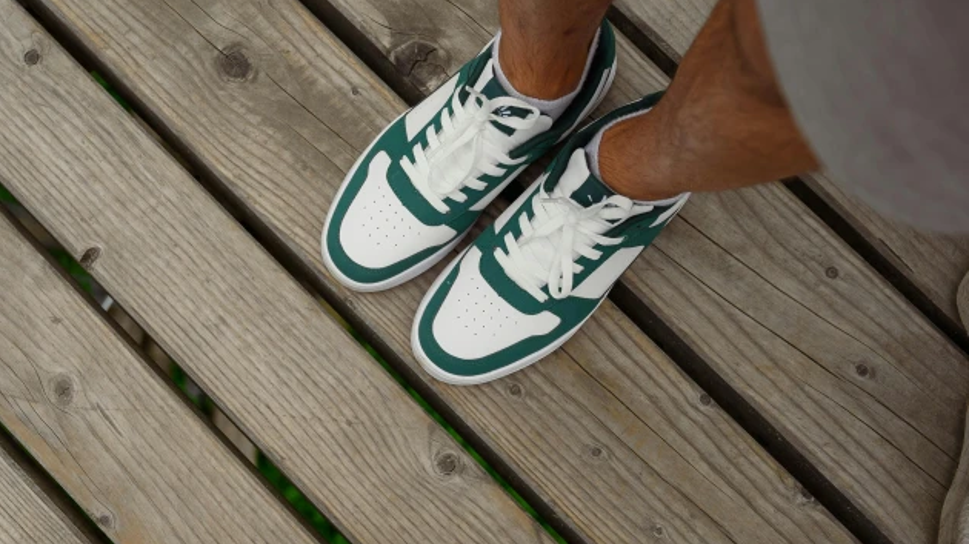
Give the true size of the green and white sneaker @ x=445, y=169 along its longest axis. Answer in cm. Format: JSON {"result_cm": 28.5}
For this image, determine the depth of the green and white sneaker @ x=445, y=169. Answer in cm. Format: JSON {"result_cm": 84.2}
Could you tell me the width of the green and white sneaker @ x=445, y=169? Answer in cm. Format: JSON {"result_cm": 9.6}
